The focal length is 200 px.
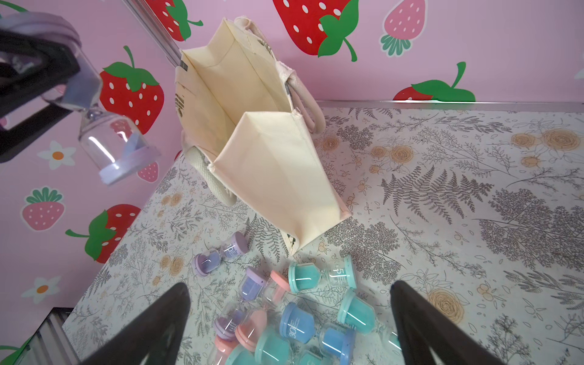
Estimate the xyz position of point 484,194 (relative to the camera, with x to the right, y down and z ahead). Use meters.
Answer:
(0.306, 0.022, 0.317)

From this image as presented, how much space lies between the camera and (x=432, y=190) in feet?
1.139

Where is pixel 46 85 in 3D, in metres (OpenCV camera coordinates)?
(-0.121, -0.044, 0.103)

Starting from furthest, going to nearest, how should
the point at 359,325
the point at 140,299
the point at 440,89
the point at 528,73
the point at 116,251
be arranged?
the point at 116,251 → the point at 140,299 → the point at 440,89 → the point at 528,73 → the point at 359,325

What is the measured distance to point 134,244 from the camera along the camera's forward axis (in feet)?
1.808

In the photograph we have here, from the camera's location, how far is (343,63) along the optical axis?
18.55 inches

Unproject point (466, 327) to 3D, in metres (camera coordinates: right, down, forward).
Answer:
(0.223, 0.174, 0.255)

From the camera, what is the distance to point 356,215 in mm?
374

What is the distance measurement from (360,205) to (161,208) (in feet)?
1.756

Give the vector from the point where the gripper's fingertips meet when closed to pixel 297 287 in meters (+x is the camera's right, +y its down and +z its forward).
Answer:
(0.014, 0.111, 0.229)

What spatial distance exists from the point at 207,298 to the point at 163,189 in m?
0.363

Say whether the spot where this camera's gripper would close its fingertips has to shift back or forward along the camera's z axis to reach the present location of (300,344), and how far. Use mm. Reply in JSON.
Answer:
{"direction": "forward", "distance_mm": 216}

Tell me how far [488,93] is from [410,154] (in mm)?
187

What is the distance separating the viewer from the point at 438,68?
397mm

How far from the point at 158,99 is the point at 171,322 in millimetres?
748

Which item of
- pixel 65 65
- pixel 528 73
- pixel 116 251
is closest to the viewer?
pixel 65 65

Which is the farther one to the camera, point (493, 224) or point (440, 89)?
point (440, 89)

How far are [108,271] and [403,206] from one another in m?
0.719

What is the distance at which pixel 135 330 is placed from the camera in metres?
0.067

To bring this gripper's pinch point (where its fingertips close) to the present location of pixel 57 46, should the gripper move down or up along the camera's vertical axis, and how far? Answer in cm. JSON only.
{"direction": "up", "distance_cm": 11.2}

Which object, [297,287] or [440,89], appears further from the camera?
[440,89]

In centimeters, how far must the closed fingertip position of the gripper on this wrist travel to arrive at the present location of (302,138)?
14.9

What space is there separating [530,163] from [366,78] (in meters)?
0.318

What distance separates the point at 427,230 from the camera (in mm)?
322

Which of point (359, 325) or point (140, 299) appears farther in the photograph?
point (140, 299)

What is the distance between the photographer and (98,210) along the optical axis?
58.0cm

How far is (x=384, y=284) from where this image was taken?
0.308 metres
